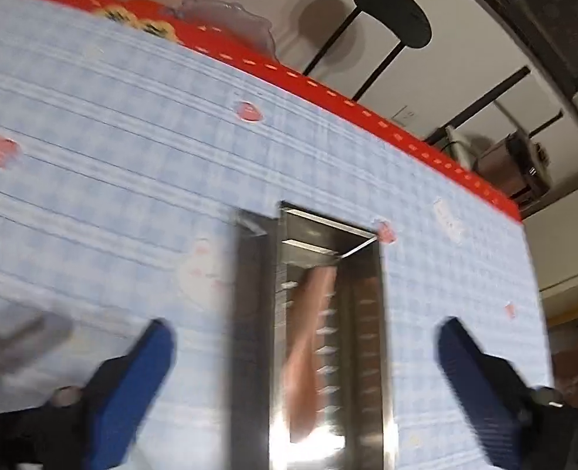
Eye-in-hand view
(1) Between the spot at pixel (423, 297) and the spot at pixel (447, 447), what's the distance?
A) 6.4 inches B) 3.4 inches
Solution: A
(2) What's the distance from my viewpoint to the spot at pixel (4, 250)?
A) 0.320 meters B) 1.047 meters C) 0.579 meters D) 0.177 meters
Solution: D
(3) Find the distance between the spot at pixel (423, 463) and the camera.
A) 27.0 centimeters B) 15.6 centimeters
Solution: A
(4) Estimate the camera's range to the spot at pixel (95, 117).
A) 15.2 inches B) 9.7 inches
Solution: B
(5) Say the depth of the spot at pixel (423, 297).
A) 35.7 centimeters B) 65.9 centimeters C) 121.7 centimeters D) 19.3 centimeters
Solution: A
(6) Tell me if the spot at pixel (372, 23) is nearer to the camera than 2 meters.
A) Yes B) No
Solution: A
